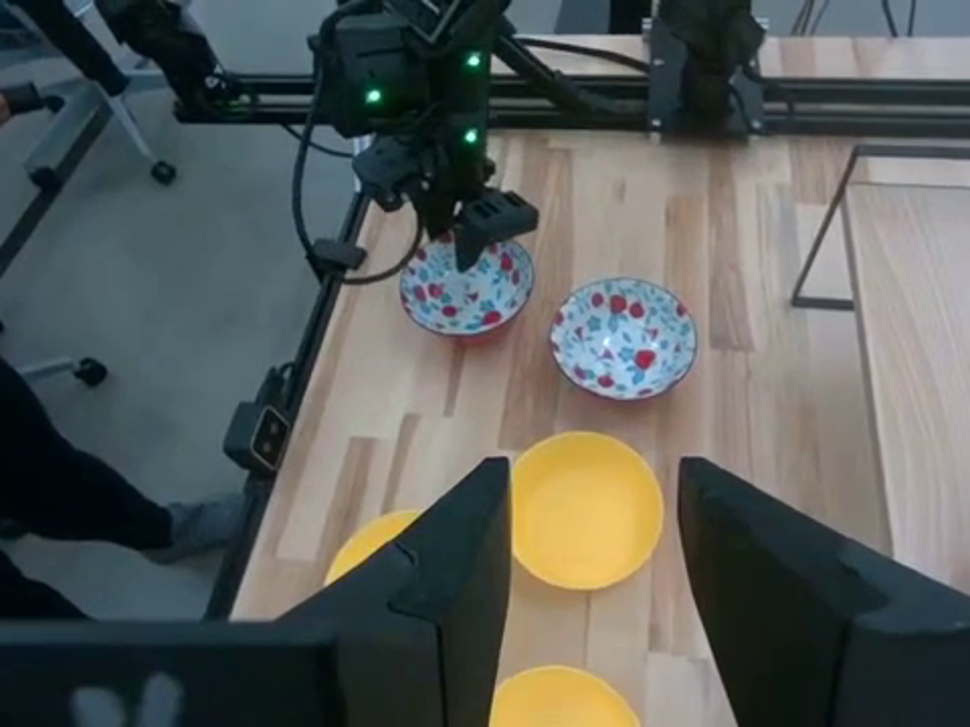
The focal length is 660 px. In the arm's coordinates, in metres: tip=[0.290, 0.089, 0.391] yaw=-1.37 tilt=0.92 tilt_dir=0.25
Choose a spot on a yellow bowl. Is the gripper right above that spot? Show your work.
Yellow bowl: at (585, 485)
Going straight down, the gripper lands at: (577, 697)
Error right in the picture ≈ 0.012 m
Error up in the picture ≈ 0.157 m
Picture right, in the arm's axes = (cos(yaw), sin(yaw)) = (cos(-1.37), sin(-1.37)) = (0.199, -0.980)
Picture up, in the arm's axes = (-sin(yaw), cos(yaw)) = (0.980, 0.199)
Move = error right · picture right + error up · picture up = 0.012 · (0.199, -0.980) + 0.157 · (0.980, 0.199) = (0.156, 0.019) m
New position = tip + move = (0.290, 0.089) + (0.156, 0.019) = (0.446, 0.108) m
Distance to move = √(0.156² + 0.019²) = 0.157 m
Lined up (within 0.02 m)? 0.157 ≥ 0.02, so no
